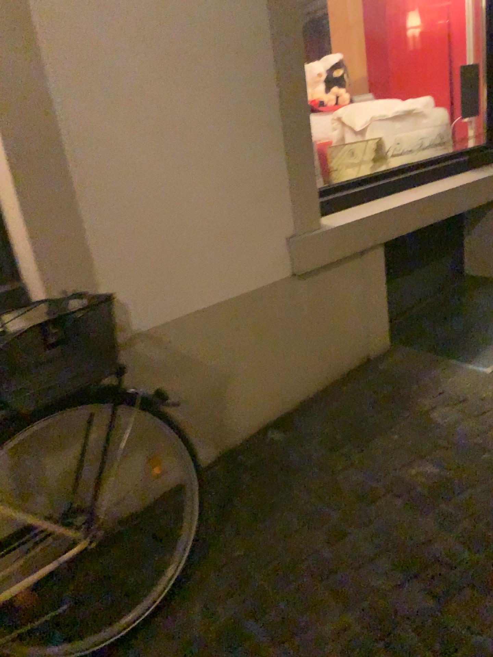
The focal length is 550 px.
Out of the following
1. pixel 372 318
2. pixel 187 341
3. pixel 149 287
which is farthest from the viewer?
pixel 372 318

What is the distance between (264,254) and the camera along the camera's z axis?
2119mm

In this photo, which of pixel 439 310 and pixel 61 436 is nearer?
pixel 61 436

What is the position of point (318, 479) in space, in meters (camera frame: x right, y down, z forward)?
(0.26, 0.56, 1.94)

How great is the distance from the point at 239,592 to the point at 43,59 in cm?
157

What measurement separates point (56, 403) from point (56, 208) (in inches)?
23.4

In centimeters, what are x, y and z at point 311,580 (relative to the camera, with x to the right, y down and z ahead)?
(19, 74, 155)

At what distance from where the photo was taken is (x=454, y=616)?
1.39 metres

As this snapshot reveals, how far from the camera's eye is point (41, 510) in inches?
66.2

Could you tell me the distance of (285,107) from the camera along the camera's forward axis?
2047 millimetres

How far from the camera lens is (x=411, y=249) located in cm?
306

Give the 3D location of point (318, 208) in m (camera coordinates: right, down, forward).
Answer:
(0.34, -0.53, 2.56)

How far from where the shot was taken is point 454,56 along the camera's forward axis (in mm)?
3414

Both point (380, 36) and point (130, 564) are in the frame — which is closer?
point (130, 564)

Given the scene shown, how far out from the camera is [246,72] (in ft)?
6.28

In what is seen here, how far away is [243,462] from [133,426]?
486 mm

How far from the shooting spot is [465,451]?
194cm

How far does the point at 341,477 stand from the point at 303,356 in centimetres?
59

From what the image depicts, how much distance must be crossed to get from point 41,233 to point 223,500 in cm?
108

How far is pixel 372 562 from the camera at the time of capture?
5.19 ft

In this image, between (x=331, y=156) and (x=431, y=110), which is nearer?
(x=331, y=156)

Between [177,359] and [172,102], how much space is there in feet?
2.80

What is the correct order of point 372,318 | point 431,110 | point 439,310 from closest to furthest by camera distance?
point 372,318 < point 439,310 < point 431,110
